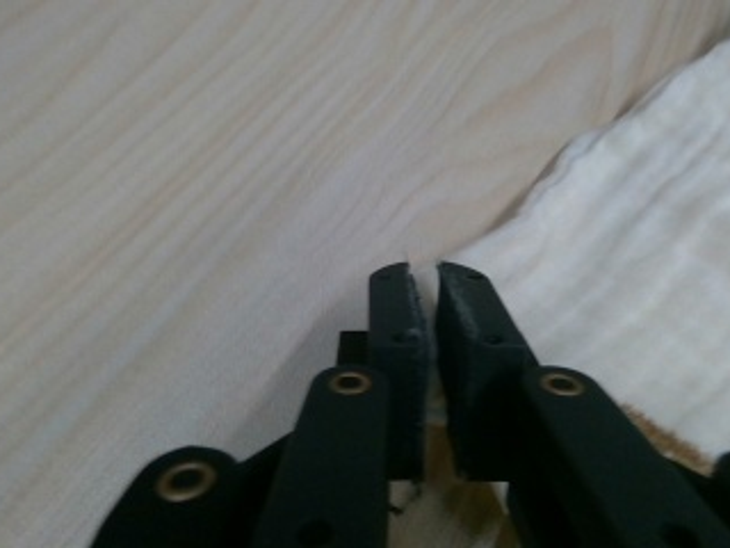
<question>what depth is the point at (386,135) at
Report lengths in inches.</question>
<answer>5.6</answer>
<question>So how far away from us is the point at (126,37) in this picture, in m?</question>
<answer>0.160</answer>
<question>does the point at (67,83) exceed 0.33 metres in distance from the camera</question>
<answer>No</answer>
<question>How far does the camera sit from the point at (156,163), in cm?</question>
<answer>13.8</answer>
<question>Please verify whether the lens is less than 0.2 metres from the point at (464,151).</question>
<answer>Yes</answer>
